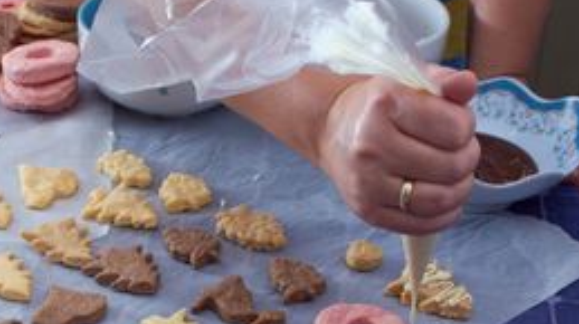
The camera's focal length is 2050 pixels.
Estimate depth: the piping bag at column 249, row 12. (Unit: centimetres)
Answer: About 121.3 centimetres from the camera.
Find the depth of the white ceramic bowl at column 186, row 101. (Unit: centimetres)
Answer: Close to 150.2 centimetres.
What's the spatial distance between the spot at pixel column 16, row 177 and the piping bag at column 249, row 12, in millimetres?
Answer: It comes to 316 millimetres.
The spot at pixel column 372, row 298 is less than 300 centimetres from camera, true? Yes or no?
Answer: yes
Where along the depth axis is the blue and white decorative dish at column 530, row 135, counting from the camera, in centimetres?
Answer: Close to 148.8 centimetres.
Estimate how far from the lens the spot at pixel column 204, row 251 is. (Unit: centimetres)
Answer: It's roughly 137.9 centimetres from the lens.
